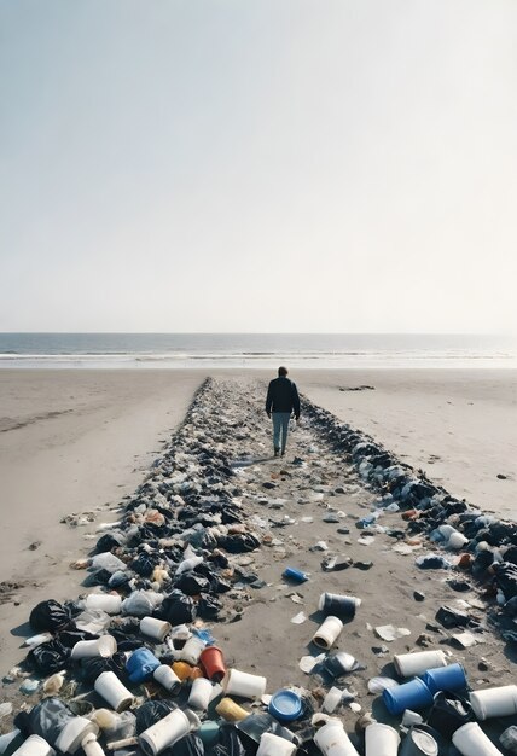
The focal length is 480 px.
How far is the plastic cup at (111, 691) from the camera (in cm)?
288.1
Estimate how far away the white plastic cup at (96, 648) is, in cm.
323.0
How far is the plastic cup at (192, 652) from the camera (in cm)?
330.1
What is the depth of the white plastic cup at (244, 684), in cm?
298.0
